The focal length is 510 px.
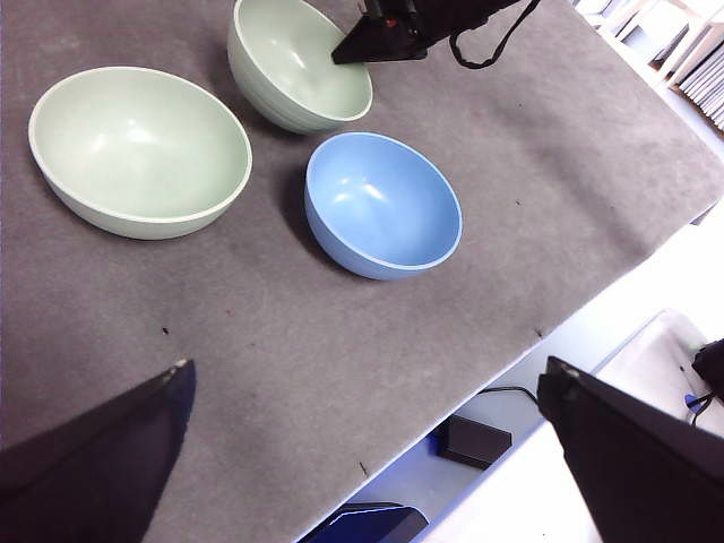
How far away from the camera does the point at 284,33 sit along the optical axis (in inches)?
19.87

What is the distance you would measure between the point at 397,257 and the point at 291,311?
11.0 cm

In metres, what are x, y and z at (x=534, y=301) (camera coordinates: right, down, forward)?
(0.159, 0.028, 0.499)

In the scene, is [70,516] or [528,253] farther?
[528,253]

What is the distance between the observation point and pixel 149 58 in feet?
1.52

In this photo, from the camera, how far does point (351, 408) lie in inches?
14.30

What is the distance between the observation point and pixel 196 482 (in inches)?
11.84

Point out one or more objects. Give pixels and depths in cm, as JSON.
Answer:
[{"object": "blue ribbed bowl", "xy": [381, 203], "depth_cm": 47.6}, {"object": "pale green ribbed bowl", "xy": [296, 62], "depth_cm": 51.5}]

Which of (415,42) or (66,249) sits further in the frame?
(415,42)

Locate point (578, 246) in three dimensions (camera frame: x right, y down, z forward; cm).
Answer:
(23.3, -2.9, 57.6)

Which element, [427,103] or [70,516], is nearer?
[70,516]

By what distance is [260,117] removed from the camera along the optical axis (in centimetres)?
48.2

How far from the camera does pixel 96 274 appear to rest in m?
0.34

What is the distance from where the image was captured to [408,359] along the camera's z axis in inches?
15.95

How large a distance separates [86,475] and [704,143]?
1.04 m

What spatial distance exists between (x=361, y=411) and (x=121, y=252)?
200 millimetres

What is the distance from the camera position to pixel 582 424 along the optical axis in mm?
109

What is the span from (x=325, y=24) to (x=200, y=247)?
0.27 metres
